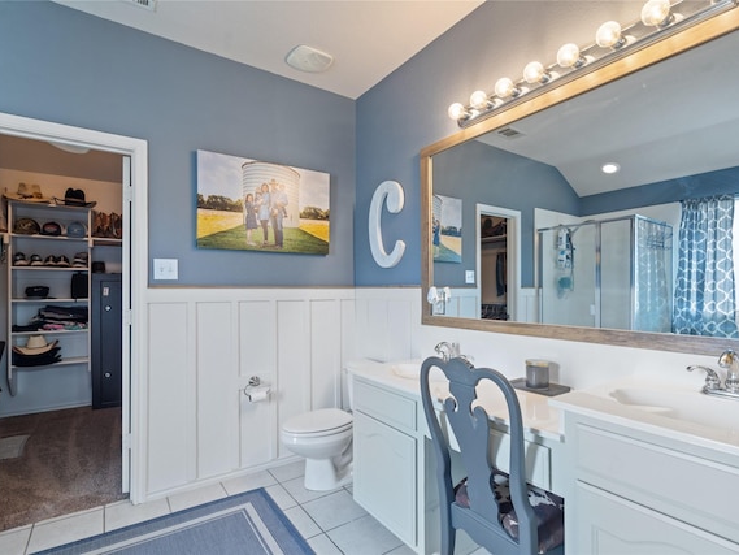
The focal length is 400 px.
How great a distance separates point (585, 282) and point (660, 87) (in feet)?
2.41

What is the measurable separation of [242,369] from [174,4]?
2.06 m

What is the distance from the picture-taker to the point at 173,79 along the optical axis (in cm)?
242

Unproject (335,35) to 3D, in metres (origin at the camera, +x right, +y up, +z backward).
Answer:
(-0.19, 1.40, -2.33)

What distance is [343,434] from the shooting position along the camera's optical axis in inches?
92.0

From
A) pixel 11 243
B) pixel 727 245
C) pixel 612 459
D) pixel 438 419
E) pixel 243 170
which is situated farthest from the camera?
pixel 11 243

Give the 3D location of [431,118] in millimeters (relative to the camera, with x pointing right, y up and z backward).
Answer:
(377, 951, -2385)

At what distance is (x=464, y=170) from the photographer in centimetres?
216

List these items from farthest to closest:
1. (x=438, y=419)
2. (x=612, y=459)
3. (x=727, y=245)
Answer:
(x=438, y=419) → (x=727, y=245) → (x=612, y=459)

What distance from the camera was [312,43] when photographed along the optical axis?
7.88ft

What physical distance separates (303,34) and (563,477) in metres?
2.49

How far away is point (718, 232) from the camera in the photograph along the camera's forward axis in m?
1.25

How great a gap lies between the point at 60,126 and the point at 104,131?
188 mm

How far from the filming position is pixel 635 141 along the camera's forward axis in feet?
4.78

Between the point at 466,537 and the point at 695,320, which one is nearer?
the point at 695,320

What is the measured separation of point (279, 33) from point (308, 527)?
2672 millimetres

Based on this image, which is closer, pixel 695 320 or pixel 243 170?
pixel 695 320

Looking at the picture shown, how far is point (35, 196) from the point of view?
3.86m

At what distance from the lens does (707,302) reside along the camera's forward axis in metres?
1.25

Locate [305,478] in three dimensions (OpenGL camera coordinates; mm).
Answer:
(-381, -1215, -2426)

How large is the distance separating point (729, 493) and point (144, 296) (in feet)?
8.28

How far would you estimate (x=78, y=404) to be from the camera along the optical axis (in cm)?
412

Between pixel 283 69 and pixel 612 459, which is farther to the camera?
pixel 283 69
